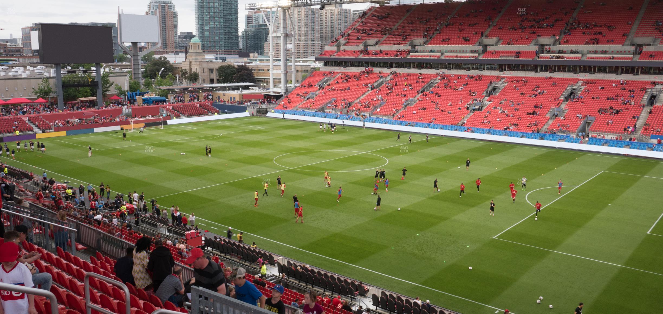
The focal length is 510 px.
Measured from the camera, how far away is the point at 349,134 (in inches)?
2453

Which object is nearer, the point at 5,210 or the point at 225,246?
the point at 5,210

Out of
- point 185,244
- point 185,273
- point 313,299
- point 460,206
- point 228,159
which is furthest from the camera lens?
point 228,159

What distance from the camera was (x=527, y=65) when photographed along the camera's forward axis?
227 feet

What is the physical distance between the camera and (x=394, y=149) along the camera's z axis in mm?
52031

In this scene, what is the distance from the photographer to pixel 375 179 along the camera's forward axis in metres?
39.0

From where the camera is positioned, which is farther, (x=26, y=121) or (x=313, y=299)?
(x=26, y=121)

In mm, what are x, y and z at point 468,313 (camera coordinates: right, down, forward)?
(5135, 5888, 19016)

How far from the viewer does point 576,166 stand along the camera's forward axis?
145 feet

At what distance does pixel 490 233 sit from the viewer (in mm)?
27531

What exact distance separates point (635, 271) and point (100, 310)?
23047 mm

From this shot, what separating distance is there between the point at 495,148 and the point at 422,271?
33260 millimetres

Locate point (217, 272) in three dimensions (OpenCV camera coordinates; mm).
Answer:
(-2005, 2024, 8906)

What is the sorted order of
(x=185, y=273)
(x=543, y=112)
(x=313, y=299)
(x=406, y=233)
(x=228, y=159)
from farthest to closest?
(x=543, y=112)
(x=228, y=159)
(x=406, y=233)
(x=185, y=273)
(x=313, y=299)

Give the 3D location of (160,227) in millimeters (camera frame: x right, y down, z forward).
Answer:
(-8780, 3641, 26016)

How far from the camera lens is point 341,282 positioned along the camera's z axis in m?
20.4

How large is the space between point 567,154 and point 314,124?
34015 millimetres

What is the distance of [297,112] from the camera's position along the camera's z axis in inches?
3076

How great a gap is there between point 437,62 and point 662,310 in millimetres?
61009

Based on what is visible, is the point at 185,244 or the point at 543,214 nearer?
the point at 185,244

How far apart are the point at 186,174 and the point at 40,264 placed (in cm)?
2995

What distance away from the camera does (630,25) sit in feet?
212

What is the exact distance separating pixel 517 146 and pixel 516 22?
95.5 ft
